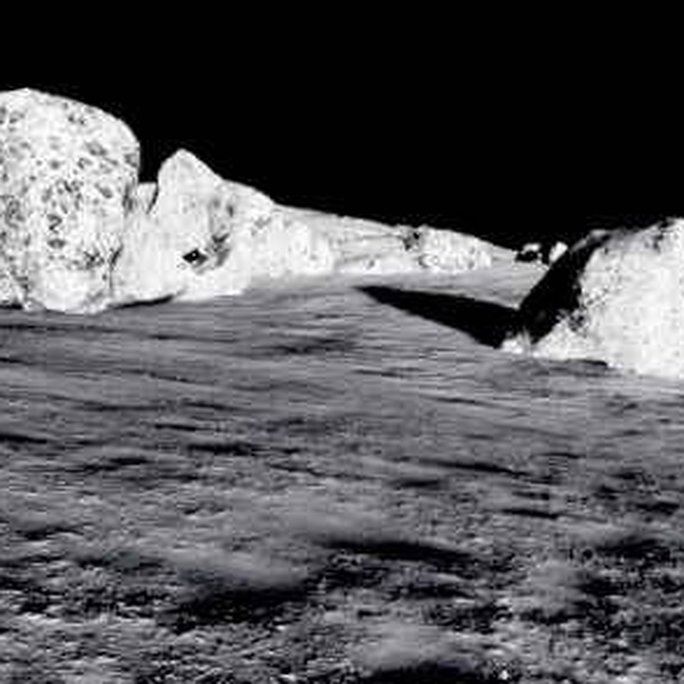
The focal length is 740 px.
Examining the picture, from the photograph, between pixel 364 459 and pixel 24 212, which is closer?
pixel 364 459

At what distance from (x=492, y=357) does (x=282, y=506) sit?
1855cm

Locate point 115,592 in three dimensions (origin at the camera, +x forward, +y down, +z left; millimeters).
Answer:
(3857, 1388, 1259)

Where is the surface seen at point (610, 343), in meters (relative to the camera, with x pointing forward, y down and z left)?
(24.09, 0.22, -8.02)

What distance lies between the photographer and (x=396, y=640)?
3.92 metres

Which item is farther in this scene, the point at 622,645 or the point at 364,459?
the point at 364,459

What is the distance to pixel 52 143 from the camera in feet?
79.7

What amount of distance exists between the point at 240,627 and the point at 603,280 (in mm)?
22650

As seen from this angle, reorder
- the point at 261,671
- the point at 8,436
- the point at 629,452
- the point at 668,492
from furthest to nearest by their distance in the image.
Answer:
the point at 629,452 → the point at 668,492 → the point at 8,436 → the point at 261,671

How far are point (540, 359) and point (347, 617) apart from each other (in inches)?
843

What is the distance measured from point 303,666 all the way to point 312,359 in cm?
1606

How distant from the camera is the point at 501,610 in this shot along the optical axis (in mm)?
4663

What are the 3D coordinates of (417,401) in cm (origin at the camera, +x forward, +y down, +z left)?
(1485, 124, -141)

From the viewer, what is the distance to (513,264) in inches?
1945

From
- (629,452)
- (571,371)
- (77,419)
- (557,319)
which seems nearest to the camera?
(77,419)

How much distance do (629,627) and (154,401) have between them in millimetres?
7237

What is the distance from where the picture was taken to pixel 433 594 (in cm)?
473

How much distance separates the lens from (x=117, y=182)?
2611cm

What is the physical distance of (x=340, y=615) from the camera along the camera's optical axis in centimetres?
412

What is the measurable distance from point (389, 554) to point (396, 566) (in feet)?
0.76

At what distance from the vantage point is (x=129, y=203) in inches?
1104

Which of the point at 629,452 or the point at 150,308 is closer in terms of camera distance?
the point at 629,452

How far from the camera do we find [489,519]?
6.90m
